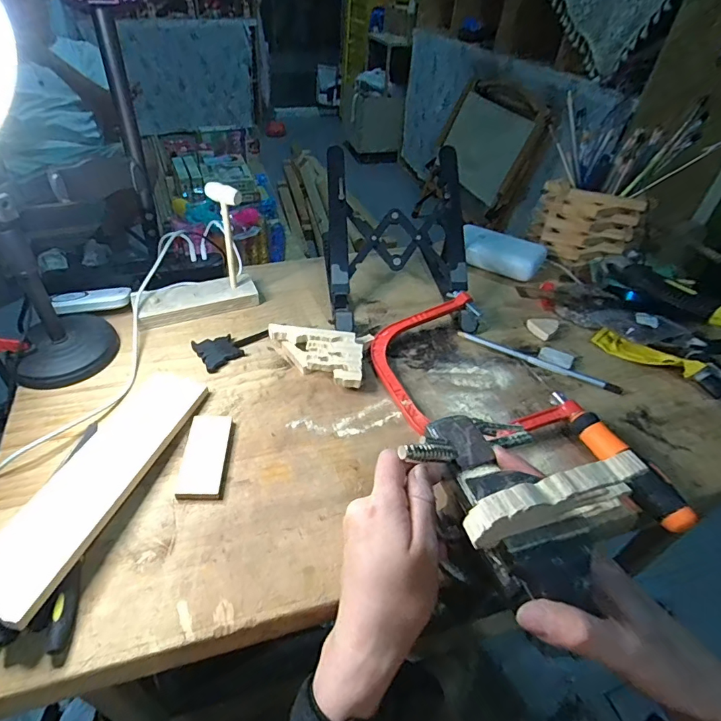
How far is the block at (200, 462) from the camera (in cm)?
38.8
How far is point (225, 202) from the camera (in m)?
0.510
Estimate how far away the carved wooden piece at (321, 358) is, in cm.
47.2
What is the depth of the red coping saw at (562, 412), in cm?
41.6
